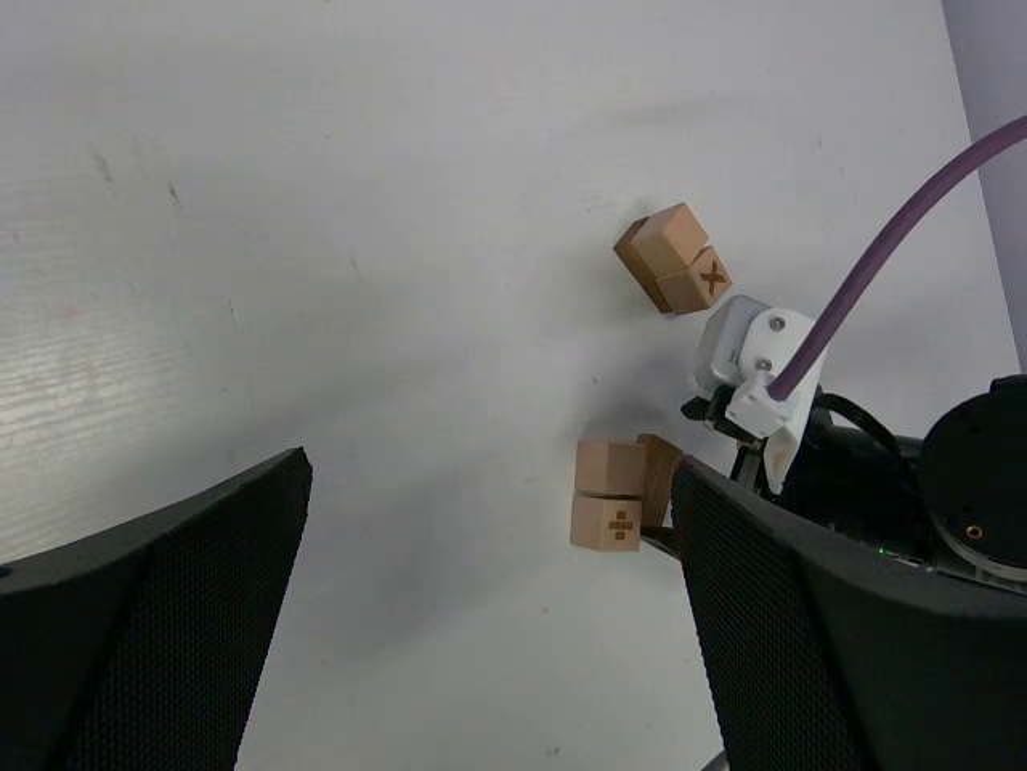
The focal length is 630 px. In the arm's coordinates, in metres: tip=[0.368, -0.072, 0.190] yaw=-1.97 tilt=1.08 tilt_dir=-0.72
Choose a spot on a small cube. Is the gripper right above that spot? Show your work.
Small cube: pixel (612, 466)
Spot straight below the gripper: (315, 460)
Error right in the picture ~ 0.166 m
Error up in the picture ~ -0.003 m
Picture right, in the arm's axes = (cos(yaw), sin(yaw)) = (cos(-1.97), sin(-1.97)) = (-0.389, -0.921)
Picture up, in the arm's axes = (-sin(yaw), cos(yaw)) = (0.921, -0.389)
Move = error right * picture right + error up * picture up = 0.166 * (-0.389, -0.921) + (-0.003) * (0.921, -0.389) = (-0.067, -0.152) m
Goal = tip + move = (0.368, -0.072) + (-0.067, -0.152) = (0.301, -0.224) m
Length of the move = sqrt((-0.067)**2 + (-0.152)**2) = 0.166 m
Lined up (within 0.02 m)? 0.166 >= 0.02, so no
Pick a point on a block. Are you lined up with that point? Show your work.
Block: pixel (604, 522)
Spot straight below the gripper: (315, 460)
Error right in the picture ~ 0.159 m
Error up in the picture ~ -0.034 m
Picture right, in the arm's axes = (cos(yaw), sin(yaw)) = (cos(-1.97), sin(-1.97)) = (-0.389, -0.921)
Picture up, in the arm's axes = (-sin(yaw), cos(yaw)) = (0.921, -0.389)
Move = error right * picture right + error up * picture up = 0.159 * (-0.389, -0.921) + (-0.034) * (0.921, -0.389) = (-0.093, -0.133) m
Goal = tip + move = (0.368, -0.072) + (-0.093, -0.133) = (0.275, -0.205) m
Length of the move = sqrt((-0.093)**2 + (-0.133)**2) = 0.162 m
Lined up (within 0.02 m)? 0.162 >= 0.02, so no
